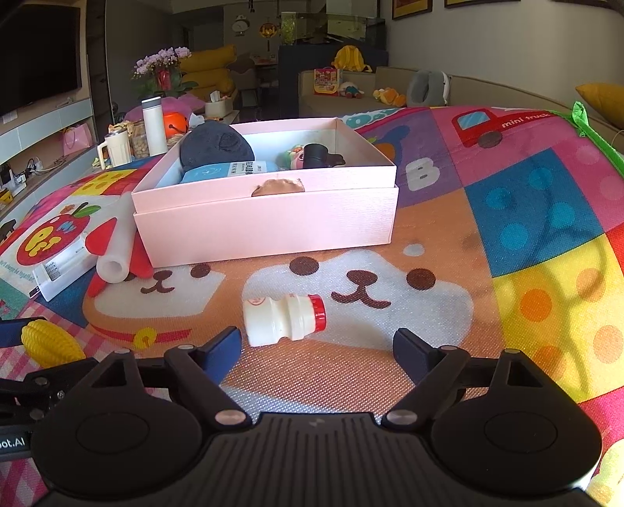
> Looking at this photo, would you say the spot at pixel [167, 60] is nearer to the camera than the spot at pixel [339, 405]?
no
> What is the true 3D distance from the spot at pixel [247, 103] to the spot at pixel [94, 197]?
398.8 cm
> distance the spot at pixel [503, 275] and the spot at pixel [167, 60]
183.2 cm
